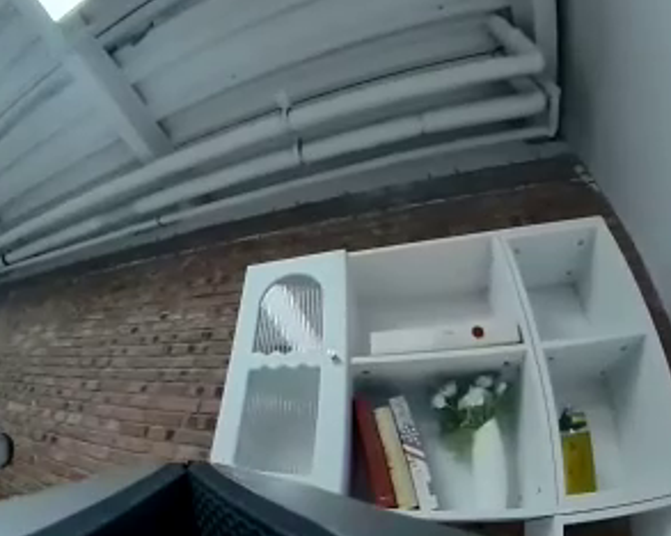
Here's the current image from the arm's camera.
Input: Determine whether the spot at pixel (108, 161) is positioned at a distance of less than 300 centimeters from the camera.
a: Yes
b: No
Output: a
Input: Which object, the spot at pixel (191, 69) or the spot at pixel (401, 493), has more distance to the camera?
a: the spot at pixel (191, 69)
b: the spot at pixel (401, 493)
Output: a
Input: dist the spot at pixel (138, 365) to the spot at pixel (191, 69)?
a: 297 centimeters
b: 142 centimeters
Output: b
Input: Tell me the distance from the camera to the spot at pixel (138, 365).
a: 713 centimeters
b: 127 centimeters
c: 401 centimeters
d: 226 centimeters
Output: b
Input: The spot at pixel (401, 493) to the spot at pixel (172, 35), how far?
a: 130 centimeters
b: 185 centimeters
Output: b
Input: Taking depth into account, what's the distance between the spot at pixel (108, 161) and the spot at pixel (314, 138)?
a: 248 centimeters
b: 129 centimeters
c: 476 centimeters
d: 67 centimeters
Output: b
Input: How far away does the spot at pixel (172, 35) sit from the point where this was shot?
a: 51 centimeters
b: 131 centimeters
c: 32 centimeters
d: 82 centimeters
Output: b
